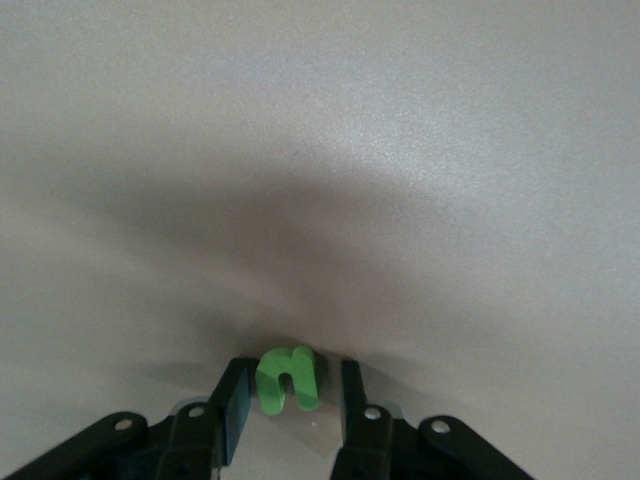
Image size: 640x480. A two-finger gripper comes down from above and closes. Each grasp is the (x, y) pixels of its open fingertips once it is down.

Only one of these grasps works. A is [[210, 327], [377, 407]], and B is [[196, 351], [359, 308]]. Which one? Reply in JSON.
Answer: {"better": "A", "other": "slips"}

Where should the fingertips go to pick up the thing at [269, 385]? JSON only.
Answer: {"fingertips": [[232, 382], [343, 368]]}

